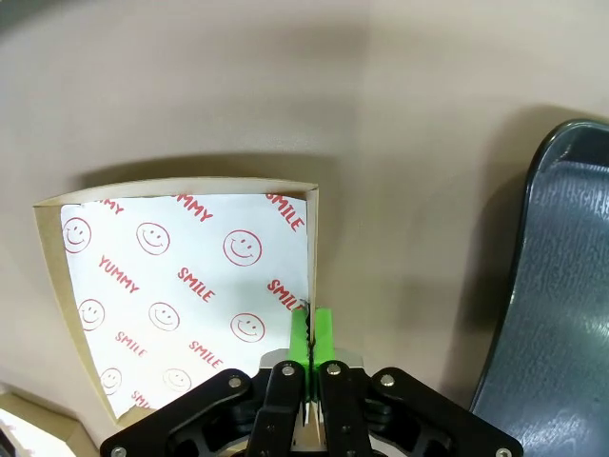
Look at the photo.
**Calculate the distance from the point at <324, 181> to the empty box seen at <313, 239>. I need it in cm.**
2.4 cm

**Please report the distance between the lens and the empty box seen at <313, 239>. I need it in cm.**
13.8 cm

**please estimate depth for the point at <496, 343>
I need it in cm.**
13.4 cm

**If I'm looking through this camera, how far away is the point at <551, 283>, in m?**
0.145 m

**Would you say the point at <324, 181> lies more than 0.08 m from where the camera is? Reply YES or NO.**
YES

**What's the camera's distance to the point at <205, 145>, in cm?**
13.5 cm

